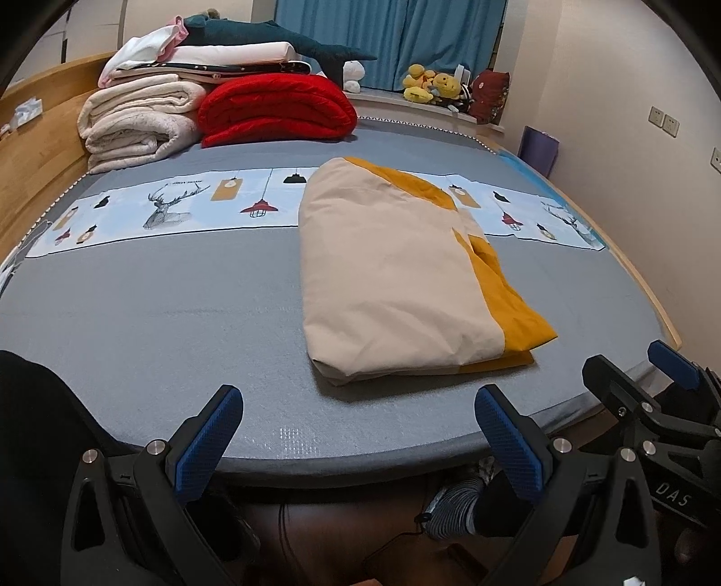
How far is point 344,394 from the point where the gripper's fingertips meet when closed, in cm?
16.4

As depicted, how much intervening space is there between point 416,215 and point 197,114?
942mm

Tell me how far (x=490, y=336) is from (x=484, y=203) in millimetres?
545

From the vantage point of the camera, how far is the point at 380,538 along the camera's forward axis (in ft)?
1.421

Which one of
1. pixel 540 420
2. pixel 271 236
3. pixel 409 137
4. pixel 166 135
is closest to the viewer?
pixel 540 420

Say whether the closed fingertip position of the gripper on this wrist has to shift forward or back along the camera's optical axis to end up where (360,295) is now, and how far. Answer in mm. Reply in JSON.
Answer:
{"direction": "forward", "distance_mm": 141}

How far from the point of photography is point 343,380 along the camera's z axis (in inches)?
10.02

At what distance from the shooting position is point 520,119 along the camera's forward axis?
115.9cm

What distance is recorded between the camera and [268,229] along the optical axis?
46.5cm

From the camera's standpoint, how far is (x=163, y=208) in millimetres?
493

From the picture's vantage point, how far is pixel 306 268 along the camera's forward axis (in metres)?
0.315

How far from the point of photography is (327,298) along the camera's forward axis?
0.905 feet

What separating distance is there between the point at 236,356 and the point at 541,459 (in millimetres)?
306

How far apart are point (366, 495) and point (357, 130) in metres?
1.292

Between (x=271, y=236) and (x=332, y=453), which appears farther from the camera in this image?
(x=271, y=236)

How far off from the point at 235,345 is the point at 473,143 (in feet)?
4.987

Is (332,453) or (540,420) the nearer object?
(332,453)

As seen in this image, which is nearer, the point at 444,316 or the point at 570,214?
the point at 444,316

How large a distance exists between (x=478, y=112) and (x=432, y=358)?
5.353 ft

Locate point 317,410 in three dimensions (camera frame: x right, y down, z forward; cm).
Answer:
(-4.2, 10.6, 26.6)

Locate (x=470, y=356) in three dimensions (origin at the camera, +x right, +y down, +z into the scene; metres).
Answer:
(0.115, 0.051, 0.267)

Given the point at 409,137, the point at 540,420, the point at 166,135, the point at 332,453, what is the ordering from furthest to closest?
the point at 409,137 → the point at 166,135 → the point at 540,420 → the point at 332,453

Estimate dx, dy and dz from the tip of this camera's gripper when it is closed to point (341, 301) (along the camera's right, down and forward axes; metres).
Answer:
(-0.017, -0.039, 0.138)

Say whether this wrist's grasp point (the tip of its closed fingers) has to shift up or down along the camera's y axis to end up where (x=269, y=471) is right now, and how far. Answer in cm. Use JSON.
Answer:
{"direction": "down", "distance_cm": 12.4}

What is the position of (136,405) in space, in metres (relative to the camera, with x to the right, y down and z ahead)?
(-0.255, 0.113, 0.227)

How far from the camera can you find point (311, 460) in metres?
0.231

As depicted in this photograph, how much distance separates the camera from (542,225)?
64.9cm
